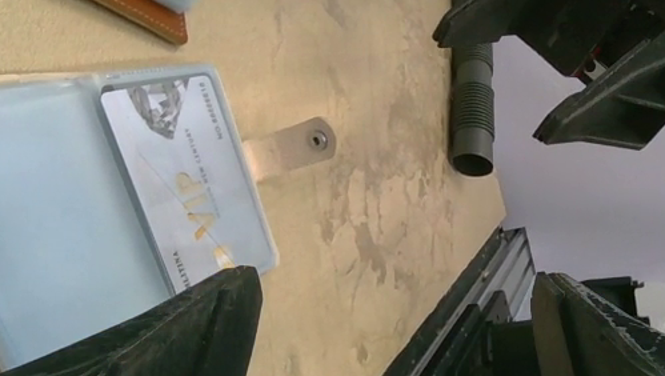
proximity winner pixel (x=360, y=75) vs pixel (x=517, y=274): Pixel (x=360, y=75)
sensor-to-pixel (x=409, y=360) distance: 16.5 inches
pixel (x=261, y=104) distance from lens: 12.7 inches
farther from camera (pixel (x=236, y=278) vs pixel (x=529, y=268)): Pixel (x=529, y=268)
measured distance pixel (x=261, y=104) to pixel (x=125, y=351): 9.5 inches
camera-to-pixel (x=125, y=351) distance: 3.7 inches
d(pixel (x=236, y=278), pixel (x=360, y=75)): 12.7 inches
